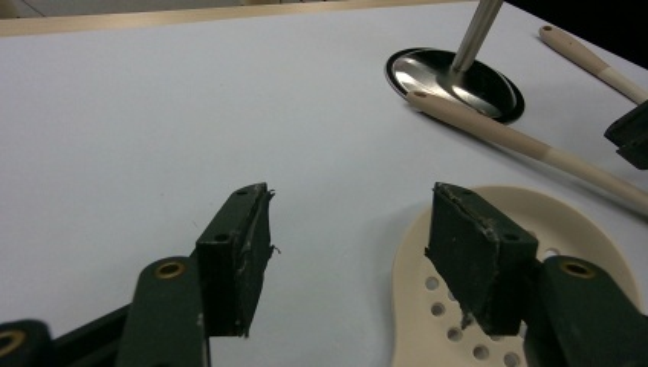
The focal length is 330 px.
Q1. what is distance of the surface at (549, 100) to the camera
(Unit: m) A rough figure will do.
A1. 0.36 m

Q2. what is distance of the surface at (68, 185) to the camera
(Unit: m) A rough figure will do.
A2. 0.20 m

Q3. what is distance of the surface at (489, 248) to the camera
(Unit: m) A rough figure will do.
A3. 0.07 m

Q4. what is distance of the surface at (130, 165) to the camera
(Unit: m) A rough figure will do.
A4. 0.21 m

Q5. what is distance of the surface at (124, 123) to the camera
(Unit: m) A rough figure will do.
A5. 0.24 m

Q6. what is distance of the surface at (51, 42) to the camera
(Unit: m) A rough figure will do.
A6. 0.30 m

